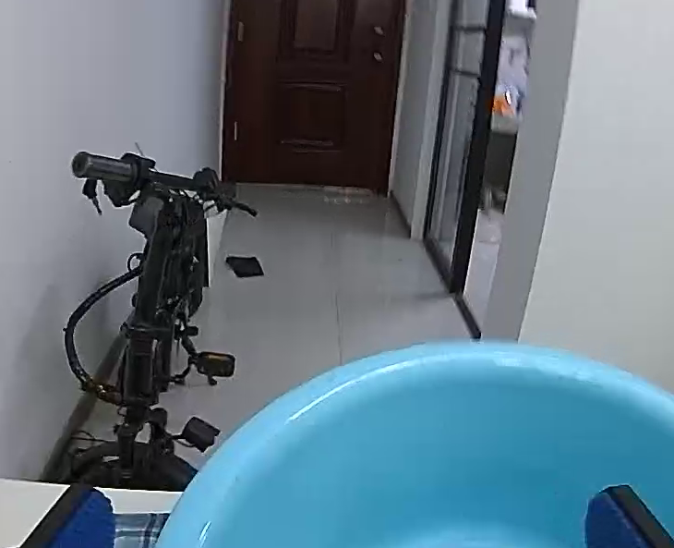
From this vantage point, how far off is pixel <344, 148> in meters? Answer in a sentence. The camera's distance to pixel <344, 148> comes out to 4.05m.
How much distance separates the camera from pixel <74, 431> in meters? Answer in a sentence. Pixel <74, 431> is at a depth of 1.49m.
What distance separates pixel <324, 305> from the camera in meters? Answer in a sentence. Pixel <324, 305> has a depth from the camera of 2.41m.
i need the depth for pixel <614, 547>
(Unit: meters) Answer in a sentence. The distance between the lens and pixel <614, 547> is 0.09m.
